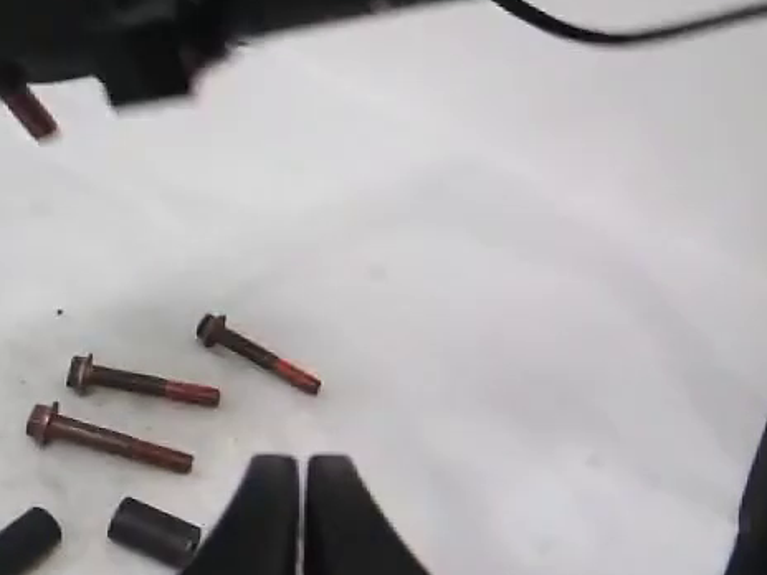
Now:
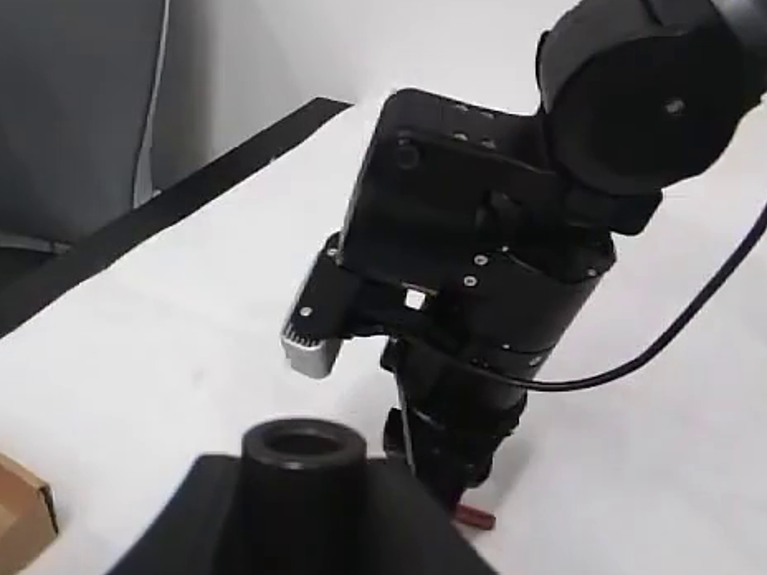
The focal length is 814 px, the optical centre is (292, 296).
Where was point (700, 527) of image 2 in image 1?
[508, 436]
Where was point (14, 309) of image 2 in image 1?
out of view
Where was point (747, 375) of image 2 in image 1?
[570, 335]
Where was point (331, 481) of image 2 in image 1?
moved
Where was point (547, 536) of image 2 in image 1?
[367, 414]
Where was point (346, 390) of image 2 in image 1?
[194, 259]
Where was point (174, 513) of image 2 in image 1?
on the gripper
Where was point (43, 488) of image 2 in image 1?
out of view
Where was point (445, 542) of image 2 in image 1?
on the gripper
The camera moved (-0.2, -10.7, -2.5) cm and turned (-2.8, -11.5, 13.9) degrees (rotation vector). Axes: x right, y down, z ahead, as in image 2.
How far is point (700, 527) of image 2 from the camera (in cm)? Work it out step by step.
In image 1: (508, 436)
Lens distortion: small
Corrected for the turn = (508, 436) rotated by (2.8, 11.5, -13.9) degrees = (717, 325)
Parallax in y = 325 - 527 = -202 px
Pixels from centre = 325 - 296 = 29 px
Depth = (focal length × move down - pixels from centre × move ahead) / parallax = (814 × (-10.7) - 29 × (-2.5)) / (-202) = (-8709.8 - (-72.5)) / (-202) = -8637.3 / (-202) = 42.8 cm
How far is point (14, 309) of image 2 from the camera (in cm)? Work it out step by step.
In image 1: out of view, so can't triangulate
Depth by eye ≈ 64.5 cm
